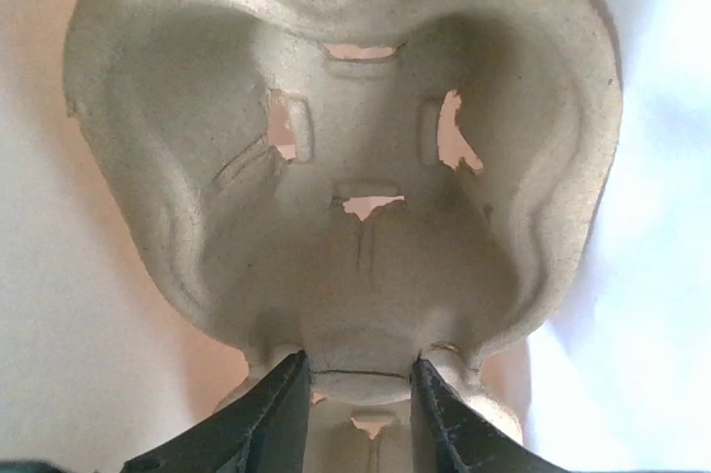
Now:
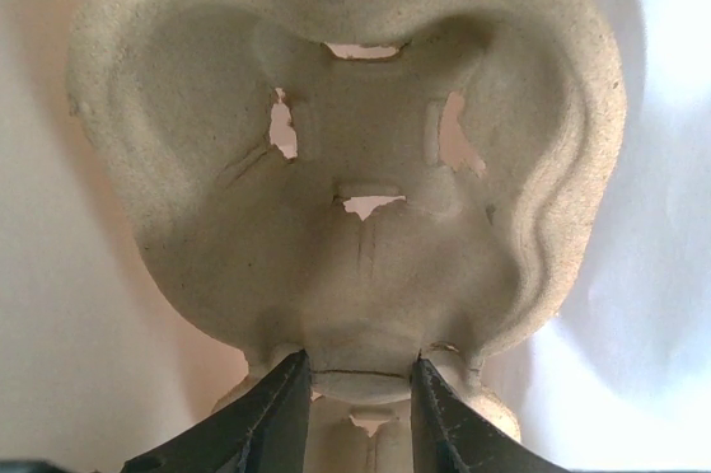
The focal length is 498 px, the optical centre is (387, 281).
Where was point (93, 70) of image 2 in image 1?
moved
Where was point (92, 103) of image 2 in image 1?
moved
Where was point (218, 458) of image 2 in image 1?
on the gripper
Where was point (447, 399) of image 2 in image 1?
on the gripper
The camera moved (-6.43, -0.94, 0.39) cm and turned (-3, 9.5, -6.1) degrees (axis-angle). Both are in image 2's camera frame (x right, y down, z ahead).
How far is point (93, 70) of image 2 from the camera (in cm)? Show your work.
In image 1: it moved, so can't triangulate
Depth by eye ≈ 9.6 cm
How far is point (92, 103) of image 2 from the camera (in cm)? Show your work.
In image 1: it moved, so can't triangulate
Depth by eye ≈ 9.9 cm
